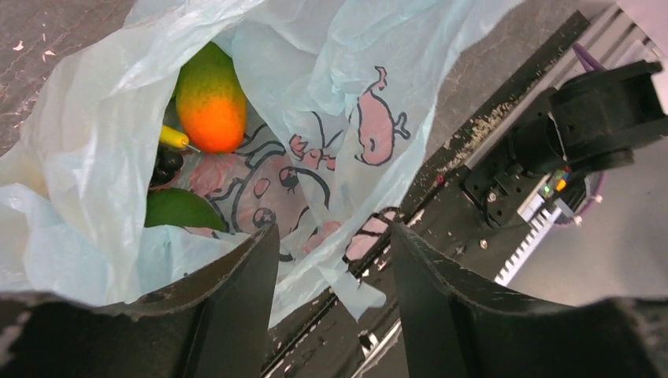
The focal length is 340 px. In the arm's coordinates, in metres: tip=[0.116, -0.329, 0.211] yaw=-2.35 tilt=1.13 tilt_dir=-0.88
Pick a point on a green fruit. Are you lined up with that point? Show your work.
Green fruit: at (181, 209)
Where the gripper would land, going straight down: (319, 241)
Offset right in the image ~ -0.097 m
Offset up in the image ~ 0.032 m
Image right, in the arm's axes = (cos(yaw), sin(yaw)) = (cos(-2.35), sin(-2.35)) = (-0.703, -0.711)
Image up, in the arm's axes = (-sin(yaw), cos(yaw)) = (0.711, -0.703)
Move = offset right * image right + offset up * image up = -0.097 * (-0.703, -0.711) + 0.032 * (0.711, -0.703) = (0.091, 0.046) m
Goal = tip + move = (0.116, -0.329) + (0.091, 0.046) = (0.207, -0.283) m
Length of the move = sqrt(0.091**2 + 0.046**2) = 0.102 m
Lined up (within 0.02 m)? 0.102 >= 0.02, so no
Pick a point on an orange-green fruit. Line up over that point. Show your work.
Orange-green fruit: at (209, 98)
Where the gripper would land, going straight down: (319, 241)
Offset right in the image ~ -0.084 m
Offset up in the image ~ 0.129 m
Image right, in the arm's axes = (cos(yaw), sin(yaw)) = (cos(-2.35), sin(-2.35)) = (-0.703, -0.711)
Image up, in the arm's axes = (-sin(yaw), cos(yaw)) = (0.711, -0.703)
Move = offset right * image right + offset up * image up = -0.084 * (-0.703, -0.711) + 0.129 * (0.711, -0.703) = (0.151, -0.031) m
Goal = tip + move = (0.116, -0.329) + (0.151, -0.031) = (0.267, -0.360) m
Length of the move = sqrt(0.151**2 + (-0.031)**2) = 0.154 m
Lined up before the move (within 0.02 m)? 0.154 >= 0.02, so no
